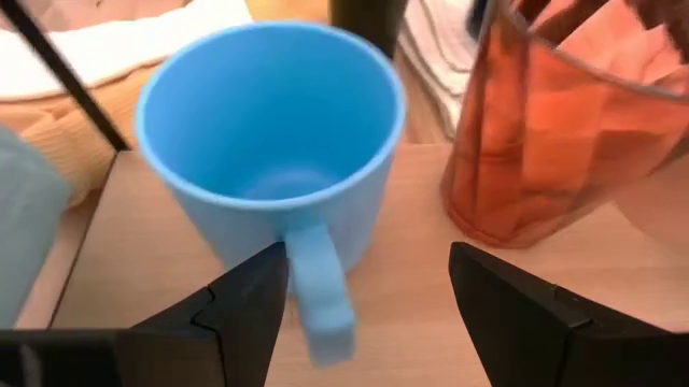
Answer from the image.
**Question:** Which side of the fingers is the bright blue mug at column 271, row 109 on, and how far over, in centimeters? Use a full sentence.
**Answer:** Relative to the jaws, the side-to-side position of the bright blue mug at column 271, row 109 is 4.3 cm to the left.

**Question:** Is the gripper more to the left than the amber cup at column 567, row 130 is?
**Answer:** Yes.

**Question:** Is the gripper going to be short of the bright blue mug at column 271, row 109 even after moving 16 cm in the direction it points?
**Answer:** No.

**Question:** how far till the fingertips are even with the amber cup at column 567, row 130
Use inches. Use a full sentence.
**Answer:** The forward distance from the fingertips along the gripper's pointing direction to the amber cup at column 567, row 130 is 0.6 in.

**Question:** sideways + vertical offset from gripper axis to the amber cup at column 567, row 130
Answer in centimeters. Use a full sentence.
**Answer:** The in-plane displacement from the gripper axis to the amber cup at column 567, row 130 amounts to 6.2 cm to the right and 3.6 cm up.

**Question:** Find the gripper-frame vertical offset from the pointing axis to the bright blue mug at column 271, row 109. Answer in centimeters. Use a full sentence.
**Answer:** In the end effector's frame, the vertical correction needed to align with the bright blue mug at column 271, row 109 is 3.6 cm up.

